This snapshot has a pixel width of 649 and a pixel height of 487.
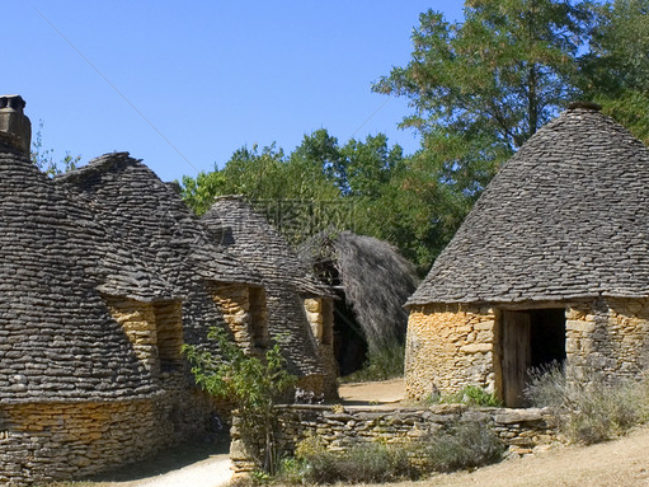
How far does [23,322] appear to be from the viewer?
1334 cm

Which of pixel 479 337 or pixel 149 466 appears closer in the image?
pixel 149 466

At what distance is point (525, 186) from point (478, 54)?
11323mm

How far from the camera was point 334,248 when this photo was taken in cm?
2886

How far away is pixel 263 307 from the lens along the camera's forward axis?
18.2 meters

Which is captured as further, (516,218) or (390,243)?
(390,243)

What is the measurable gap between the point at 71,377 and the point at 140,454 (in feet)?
5.82

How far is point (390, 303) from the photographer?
28.3 m

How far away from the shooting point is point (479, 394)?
665 inches

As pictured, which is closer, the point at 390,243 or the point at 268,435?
the point at 268,435

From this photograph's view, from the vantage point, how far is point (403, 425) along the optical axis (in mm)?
12407

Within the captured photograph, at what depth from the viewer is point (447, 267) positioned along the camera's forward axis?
18316mm

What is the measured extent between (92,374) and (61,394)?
643 mm

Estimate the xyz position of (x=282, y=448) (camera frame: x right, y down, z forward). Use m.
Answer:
(-0.55, 2.66, 12.70)

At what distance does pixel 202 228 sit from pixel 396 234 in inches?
577

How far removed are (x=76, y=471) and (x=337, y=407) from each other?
3.68 meters

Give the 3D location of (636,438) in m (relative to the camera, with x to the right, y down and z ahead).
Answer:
(3.84, 2.40, 12.35)

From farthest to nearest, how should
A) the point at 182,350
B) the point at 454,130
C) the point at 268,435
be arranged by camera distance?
the point at 454,130 → the point at 182,350 → the point at 268,435

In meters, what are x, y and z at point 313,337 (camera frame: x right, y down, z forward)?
(-0.25, 1.97, 20.51)

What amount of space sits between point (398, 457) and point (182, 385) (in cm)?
476

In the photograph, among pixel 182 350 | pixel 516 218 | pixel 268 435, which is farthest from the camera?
pixel 516 218

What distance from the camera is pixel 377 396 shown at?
22.5m

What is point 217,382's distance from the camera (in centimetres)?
1347
